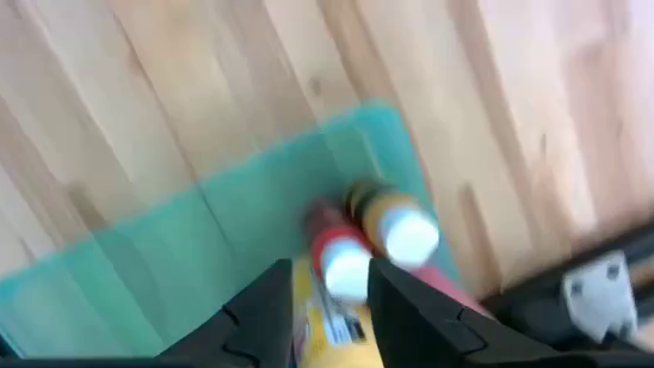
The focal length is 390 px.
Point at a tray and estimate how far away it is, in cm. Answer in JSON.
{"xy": [161, 275], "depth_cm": 28.7}
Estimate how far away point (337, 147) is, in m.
0.275
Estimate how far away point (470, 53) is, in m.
0.267
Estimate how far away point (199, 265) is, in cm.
28.8
